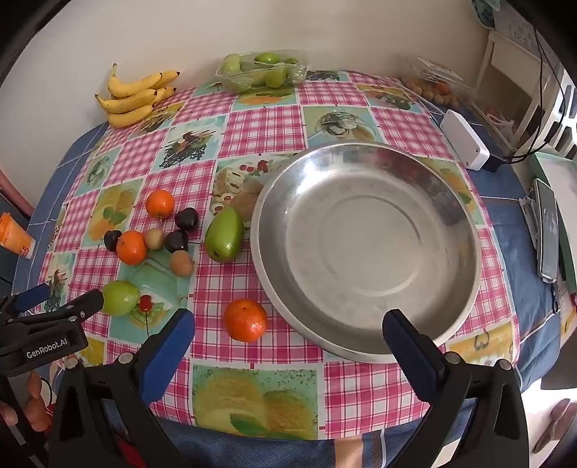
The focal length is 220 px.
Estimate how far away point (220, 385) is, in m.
0.161
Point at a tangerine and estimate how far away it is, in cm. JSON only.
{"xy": [245, 319], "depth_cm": 16.0}
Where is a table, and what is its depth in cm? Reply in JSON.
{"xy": [260, 119], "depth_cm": 30.8}
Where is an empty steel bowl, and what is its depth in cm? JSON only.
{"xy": [366, 248], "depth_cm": 20.9}
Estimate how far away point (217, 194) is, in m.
0.251
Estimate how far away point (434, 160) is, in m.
0.255
